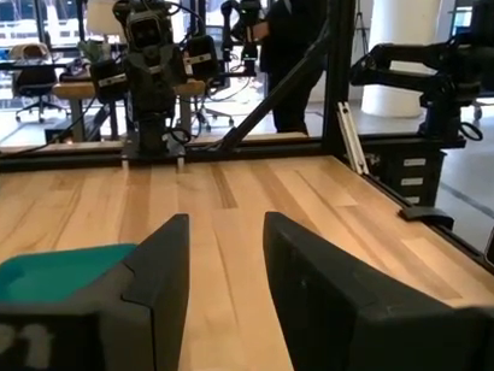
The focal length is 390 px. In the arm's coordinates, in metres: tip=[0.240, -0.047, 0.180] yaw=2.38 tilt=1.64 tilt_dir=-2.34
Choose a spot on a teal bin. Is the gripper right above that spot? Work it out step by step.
Teal bin: pixel (37, 278)
Going straight down, the gripper lands: below the picture
Error right in the picture ≈ -0.153 m
Error up in the picture ≈ 0.204 m
Picture right, in the arm's axes = (cos(yaw), sin(yaw)) = (cos(2.38), sin(2.38)) = (-0.724, 0.690)
Picture up, in the arm's axes = (-sin(yaw), cos(yaw)) = (-0.690, -0.724)
Move = error right * picture right + error up * picture up = -0.153 * (-0.724, 0.690) + 0.204 * (-0.690, -0.724) = (-0.030, -0.253) m
New position = tip + move = (0.240, -0.047) + (-0.030, -0.253) = (0.210, -0.300) m
Length of the move = sqrt((-0.030)^2 + (-0.253)^2) = 0.255 m
Lined up (within 0.02 m)? 0.255 >= 0.02, so no
